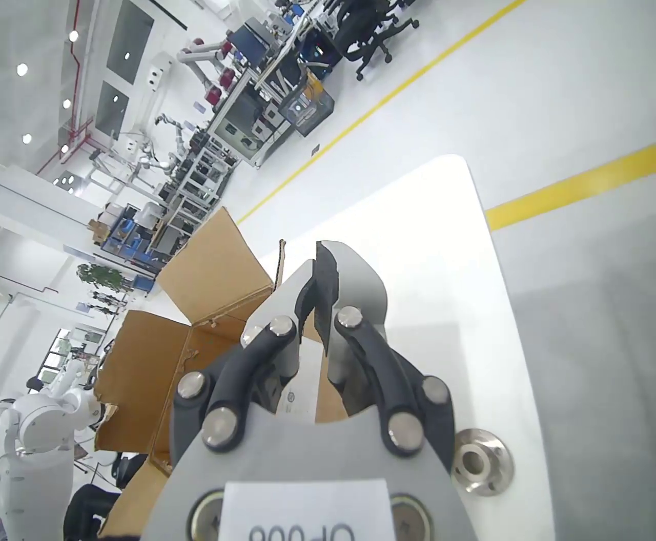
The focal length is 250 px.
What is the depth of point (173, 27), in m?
5.400
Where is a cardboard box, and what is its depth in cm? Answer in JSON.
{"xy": [215, 281], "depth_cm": 38.4}
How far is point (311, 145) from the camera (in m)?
2.727
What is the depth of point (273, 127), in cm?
337.5
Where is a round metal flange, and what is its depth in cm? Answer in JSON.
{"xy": [484, 466], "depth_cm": 20.2}
